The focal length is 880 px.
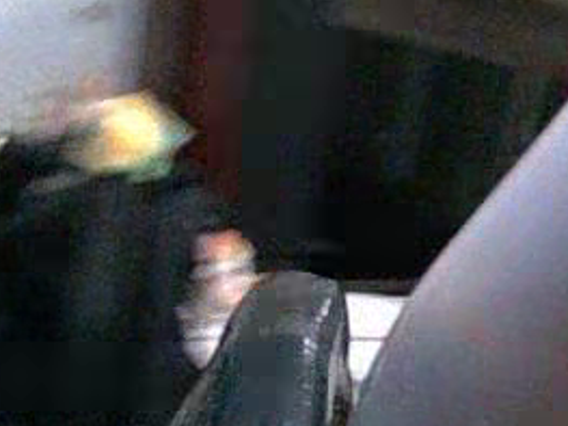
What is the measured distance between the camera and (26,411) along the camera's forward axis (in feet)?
2.582

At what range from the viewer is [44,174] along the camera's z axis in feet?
2.687

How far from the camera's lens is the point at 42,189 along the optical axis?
79.5cm

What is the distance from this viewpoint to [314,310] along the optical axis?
8.9cm
